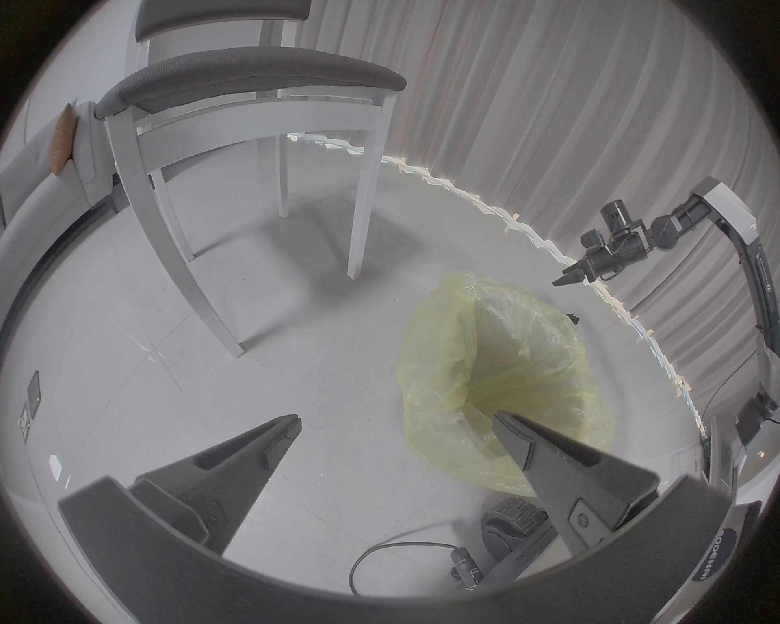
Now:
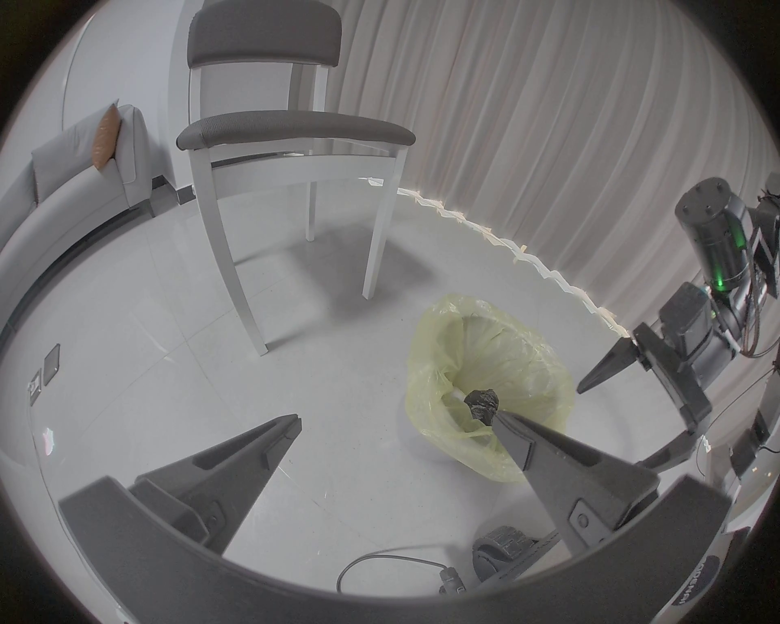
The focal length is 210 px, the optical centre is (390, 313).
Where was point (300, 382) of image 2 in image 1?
[284, 384]
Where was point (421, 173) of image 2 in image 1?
[405, 139]
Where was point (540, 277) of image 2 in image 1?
[533, 247]
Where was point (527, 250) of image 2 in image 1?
[519, 218]
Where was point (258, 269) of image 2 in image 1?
[227, 255]
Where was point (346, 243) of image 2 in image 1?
[325, 217]
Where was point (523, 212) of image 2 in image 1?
[514, 179]
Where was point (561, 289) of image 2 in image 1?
[555, 259]
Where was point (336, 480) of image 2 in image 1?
[338, 491]
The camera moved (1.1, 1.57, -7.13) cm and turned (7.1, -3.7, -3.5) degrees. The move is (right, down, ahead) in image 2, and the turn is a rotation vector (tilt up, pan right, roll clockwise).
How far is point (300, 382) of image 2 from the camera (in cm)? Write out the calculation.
In image 1: (284, 384)
Lens distortion: too large to triangulate
Depth ≈ 42.5 cm
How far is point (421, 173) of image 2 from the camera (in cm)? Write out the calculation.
In image 1: (405, 139)
Lens distortion: too large to triangulate
Depth ≈ 130.1 cm
